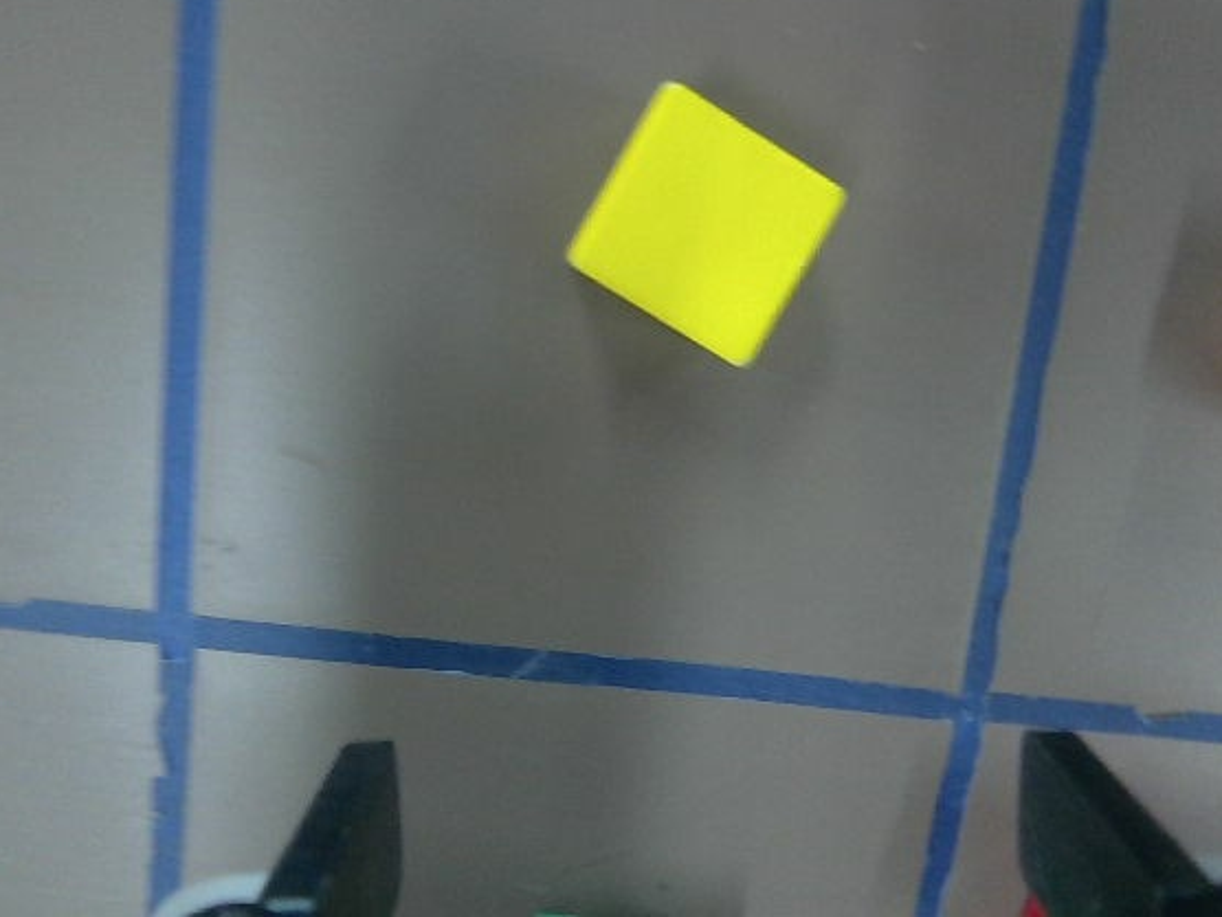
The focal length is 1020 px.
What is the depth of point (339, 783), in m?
0.132
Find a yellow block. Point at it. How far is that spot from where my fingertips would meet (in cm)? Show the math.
Where the fingertips would meet: pixel (700, 759), depth ≈ 16.0 cm
Yellow block: pixel (706, 225), depth ≈ 27.1 cm
Ahead = object depth - fingertip depth = 27.1 - 16.0 = 11.1 cm
Right of the fingertips ≈ 1.0 cm
Down from the fingertips ≈ -10.2 cm
Total distance = sqrt(ahead^2 + right^2 + down^2) = sqrt(11.1^2 + 1.0^2 + (-10.2)^2) = 15.1 cm
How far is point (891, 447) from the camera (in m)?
0.329
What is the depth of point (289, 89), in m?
0.299
